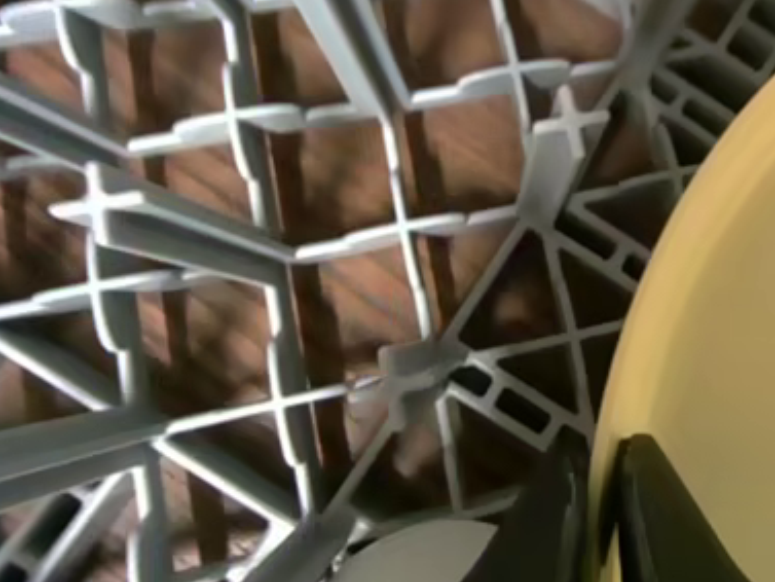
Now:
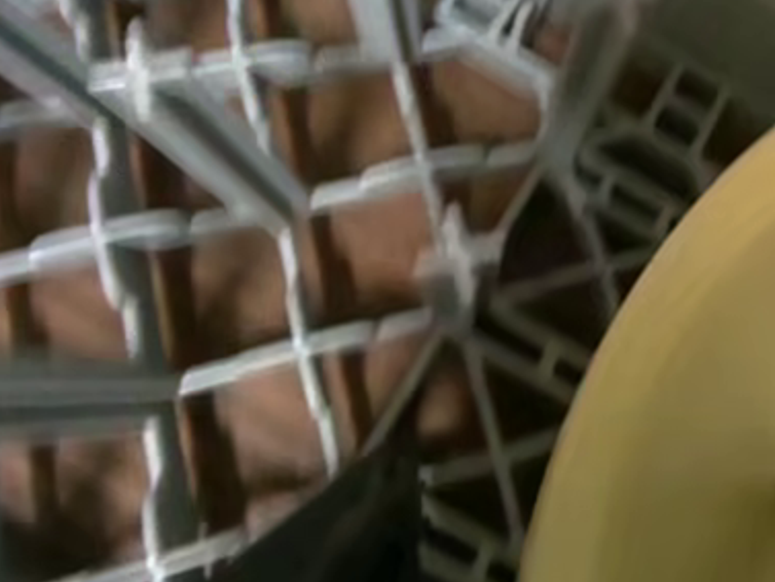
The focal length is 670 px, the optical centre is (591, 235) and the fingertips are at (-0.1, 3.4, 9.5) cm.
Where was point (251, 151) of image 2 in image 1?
[378, 37]
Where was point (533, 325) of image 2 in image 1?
[607, 226]
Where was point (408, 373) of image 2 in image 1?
[490, 263]
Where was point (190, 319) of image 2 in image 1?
[298, 206]
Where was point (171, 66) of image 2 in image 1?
out of view
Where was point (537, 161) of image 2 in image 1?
[617, 77]
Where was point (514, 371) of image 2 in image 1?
[589, 261]
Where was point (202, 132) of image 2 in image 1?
[344, 12]
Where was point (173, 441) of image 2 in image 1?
[288, 307]
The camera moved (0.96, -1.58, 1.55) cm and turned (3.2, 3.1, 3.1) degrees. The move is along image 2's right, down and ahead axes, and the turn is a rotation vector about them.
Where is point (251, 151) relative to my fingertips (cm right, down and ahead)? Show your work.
Same point in image 1: (378, 37)
Lens distortion: small
Corrected for the turn = (378, 37) rotated by (-3.2, -3.1, -3.1) degrees = (331, 86)
Shift in x = 331 - 251 = 80 px
Pixels from centre = 331 - 591 = -260 px
Depth = (focal length · move right - pixels from centre · move ahead) / shift = (670 · 0.96 - (-260) · 1.55) / 80 = (643.2 - (-403)) / 80 = 1046.2 / 80 = 13.1 cm
Right of the camera = (x - centre x) · depth / focal length = (251 - 591) · 13.1 / 670 = -6.6 cm
Down from the camera = (y - centre y) · depth / focal length = (151 - 235) · 13.1 / 670 = -1.6 cm
From the fingertips = (right, down, depth) - fingertips = (-6.6, -1.6, 13.1) - (-0.1, 3.4, 9.5) = (-6.5, -5.0, 3.6) cm
Would closing now pinch that exact spot? no
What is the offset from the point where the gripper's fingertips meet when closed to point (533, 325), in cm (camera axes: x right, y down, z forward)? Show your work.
Same point in image 1: (607, 226)
Lens distortion: small
Corrected for the turn = (607, 226) rotated by (-3.2, -3.1, -3.1) degrees = (571, 264)
Shift in y = 264 - 325 = -61 px
Pixels from centre = 264 - 235 = 29 px
Depth = (focal length · move down - pixels from centre · move ahead) / shift = (670 · (-1.58) - 29 · 1.55) / (-61) = (-1058.6 - 44.95) / (-61) = -1103.55 / (-61) = 18.1 cm
Right of the camera = (x - centre x) · depth / focal length = (533 - 591) · 18.1 / 670 = -1.6 cm
Down from the camera = (y - centre y) · depth / focal length = (325 - 235) · 18.1 / 670 = 2.4 cm
From the fingertips = (right, down, depth) - fingertips = (-1.6, 2.4, 18.1) - (-0.1, 3.4, 9.5) = (-1.5, -1.0, 8.6) cm
Would closing now pinch that exact spot? no
